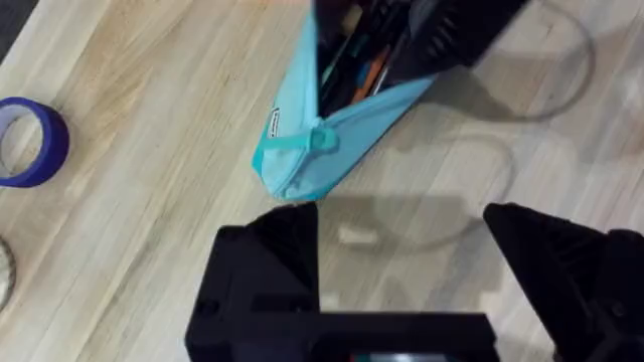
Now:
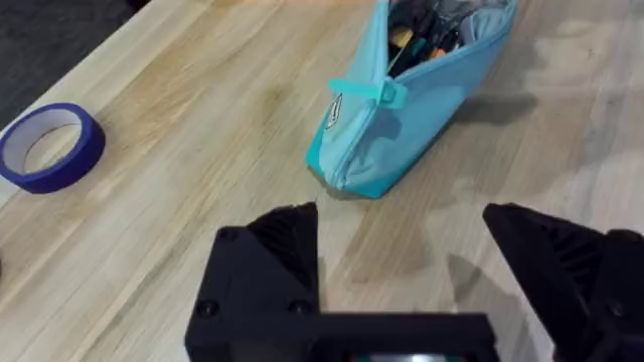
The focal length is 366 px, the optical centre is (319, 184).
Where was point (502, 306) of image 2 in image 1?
[409, 294]
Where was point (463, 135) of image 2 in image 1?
[401, 132]
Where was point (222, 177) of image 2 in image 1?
[182, 174]
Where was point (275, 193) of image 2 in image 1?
[229, 191]
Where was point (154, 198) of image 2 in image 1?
[124, 194]
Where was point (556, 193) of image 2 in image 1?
[474, 196]
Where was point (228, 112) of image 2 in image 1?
[180, 100]
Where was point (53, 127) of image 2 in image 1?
[15, 117]
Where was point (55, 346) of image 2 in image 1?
[73, 318]
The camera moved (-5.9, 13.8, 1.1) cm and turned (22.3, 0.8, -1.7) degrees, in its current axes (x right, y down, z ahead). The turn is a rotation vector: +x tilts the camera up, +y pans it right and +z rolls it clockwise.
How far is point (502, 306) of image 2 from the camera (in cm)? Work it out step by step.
Same point in image 1: (409, 294)
Lens distortion: small
With the camera's turn undone = (409, 294) rotated by (-22.3, -0.8, 1.7) degrees = (417, 483)
Shift in y = 483 − 306 = 177 px
Pixels from centre = 483 − 184 = 299 px
Depth = (focal length × move down − pixels from centre × move ahead) ÷ shift = (366 × 13.8 − 299 × 1.1) ÷ 177 = (5050.8 − 328.9) ÷ 177 = 4721.9 ÷ 177 = 26.7 cm
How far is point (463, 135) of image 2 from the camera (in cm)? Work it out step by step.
Same point in image 1: (401, 132)
Lens distortion: small
With the camera's turn undone = (401, 132) rotated by (-22.3, -0.8, 1.7) degrees = (397, 279)
Shift in y = 279 − 135 = 144 px
Pixels from centre = 279 − 184 = 95 px
Depth = (focal length × move down − pixels from centre × move ahead) ÷ shift = (366 × 13.8 − 95 × 1.1) ÷ 144 = (5050.8 − 104.5) ÷ 144 = 4946.3 ÷ 144 = 34.3 cm
